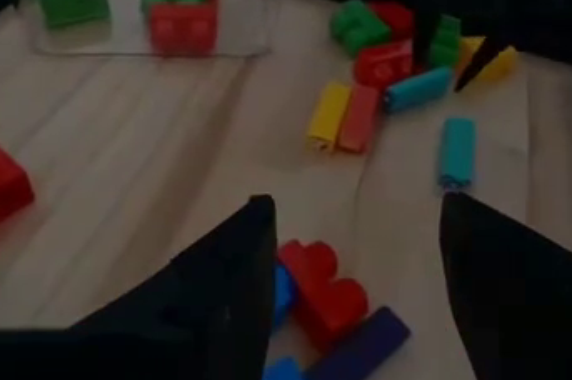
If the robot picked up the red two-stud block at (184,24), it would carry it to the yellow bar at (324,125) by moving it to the right in the frame.
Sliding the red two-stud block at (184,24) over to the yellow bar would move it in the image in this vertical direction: down.
